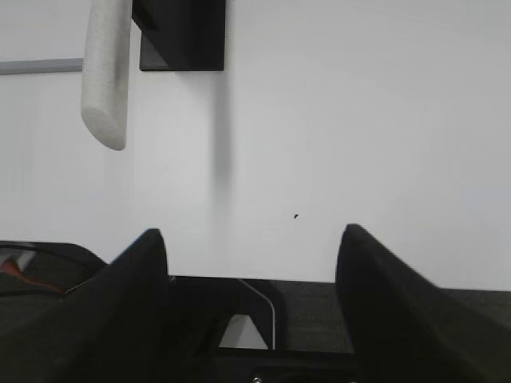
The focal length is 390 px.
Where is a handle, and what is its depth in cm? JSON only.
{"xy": [105, 73], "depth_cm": 20.6}
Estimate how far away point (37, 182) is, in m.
0.36
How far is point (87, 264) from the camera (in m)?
0.35
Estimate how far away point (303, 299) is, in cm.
95.5
